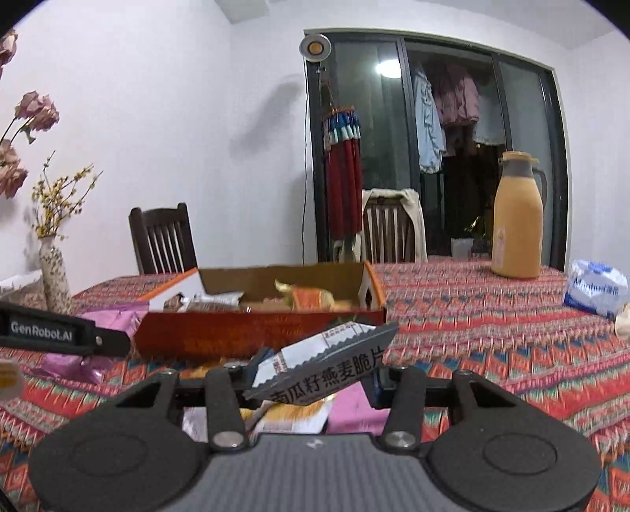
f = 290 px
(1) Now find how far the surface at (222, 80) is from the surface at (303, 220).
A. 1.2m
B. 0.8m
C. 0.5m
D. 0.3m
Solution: A.
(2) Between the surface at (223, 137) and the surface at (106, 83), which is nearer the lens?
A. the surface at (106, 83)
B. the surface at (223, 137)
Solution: A.
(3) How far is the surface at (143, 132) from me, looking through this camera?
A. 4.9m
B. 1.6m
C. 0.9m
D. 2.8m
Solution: C.
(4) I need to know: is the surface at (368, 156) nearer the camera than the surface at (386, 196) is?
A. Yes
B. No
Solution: B.
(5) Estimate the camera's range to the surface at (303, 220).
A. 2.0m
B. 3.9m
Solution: A.
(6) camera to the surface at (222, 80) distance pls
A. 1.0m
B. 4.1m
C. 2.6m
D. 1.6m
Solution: D.
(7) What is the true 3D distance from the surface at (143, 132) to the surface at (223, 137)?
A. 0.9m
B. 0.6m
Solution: A.
